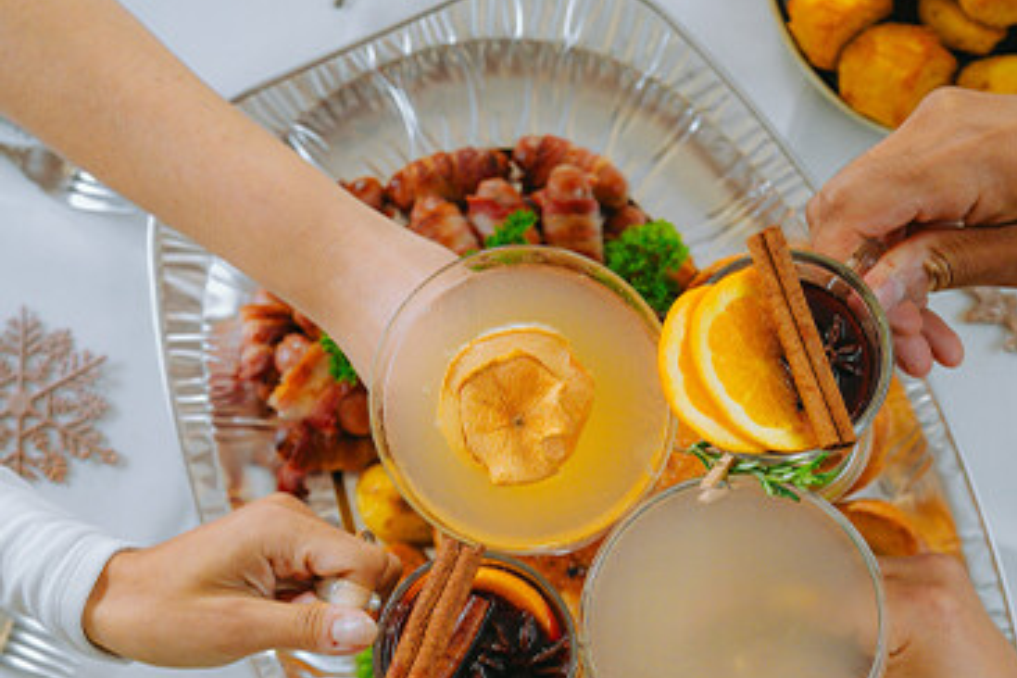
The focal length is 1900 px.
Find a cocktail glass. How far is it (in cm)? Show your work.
Pixel: (734, 629)
Endpoints: (584, 587), (879, 673)
Span in the image = sqrt((879 - 584)**2 + (673 - 587)**2) = 307 px
True span ~ 10.8 cm
Distance = focal length * true span / span in the image = 1900 * 10.8 / 307 = 66.8 cm
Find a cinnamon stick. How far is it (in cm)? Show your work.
Pixel: (801, 340)
Endpoints: (762, 232), (840, 445)
Span in the image = sqrt((840 - 762)**2 + (445 - 232)**2) = 227 px
True span ~ 7.2 cm
Distance = focal length * true span / span in the image = 1900 * 7.2 / 227 = 60.3 cm
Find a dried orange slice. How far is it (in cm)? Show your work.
Pixel: (746, 365)
Endpoints: (715, 284), (784, 451)
Span in the image = sqrt((784 - 715)**2 + (451 - 284)**2) = 181 px
True span ~ 5.7 cm
Distance = focal length * true span / span in the image = 1900 * 5.7 / 181 = 59.8 cm
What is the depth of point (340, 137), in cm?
84.6
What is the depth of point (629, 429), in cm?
66.7
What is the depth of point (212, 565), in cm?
71.5
